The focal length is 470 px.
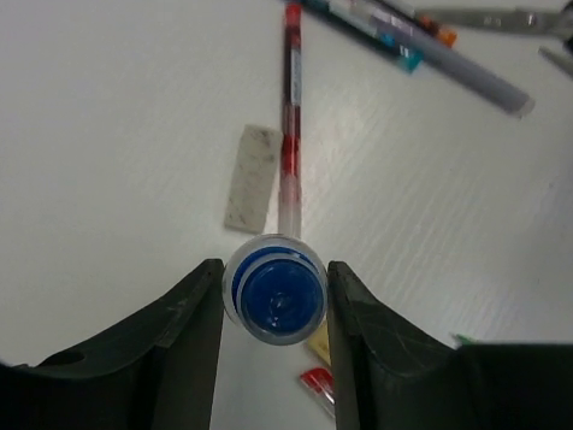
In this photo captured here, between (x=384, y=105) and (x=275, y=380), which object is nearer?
(x=275, y=380)

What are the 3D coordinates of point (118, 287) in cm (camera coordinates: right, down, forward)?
(-8.3, 3.6, 23.4)

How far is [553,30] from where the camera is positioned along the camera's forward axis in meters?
0.278

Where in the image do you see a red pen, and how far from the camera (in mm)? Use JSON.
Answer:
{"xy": [291, 106], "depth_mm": 249}

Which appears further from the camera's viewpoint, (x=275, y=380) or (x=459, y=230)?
(x=459, y=230)

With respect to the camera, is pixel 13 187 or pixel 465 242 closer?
pixel 13 187

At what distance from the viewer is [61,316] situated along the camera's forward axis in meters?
0.230

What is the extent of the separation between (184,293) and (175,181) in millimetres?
139

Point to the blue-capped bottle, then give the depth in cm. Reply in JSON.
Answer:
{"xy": [275, 299], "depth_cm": 13.4}

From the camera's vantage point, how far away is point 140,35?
0.252 metres

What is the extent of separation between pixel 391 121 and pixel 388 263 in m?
0.079

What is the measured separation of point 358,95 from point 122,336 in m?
0.208

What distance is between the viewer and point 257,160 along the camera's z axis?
0.787 ft

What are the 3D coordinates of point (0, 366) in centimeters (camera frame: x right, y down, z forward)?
(-2.5, 1.3, 4.1)

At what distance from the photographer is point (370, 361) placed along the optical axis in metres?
0.072

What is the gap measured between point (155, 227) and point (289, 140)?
0.269ft

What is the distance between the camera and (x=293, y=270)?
0.135 metres

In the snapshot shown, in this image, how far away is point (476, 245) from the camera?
257 millimetres

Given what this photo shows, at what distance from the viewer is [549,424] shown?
0.031 metres
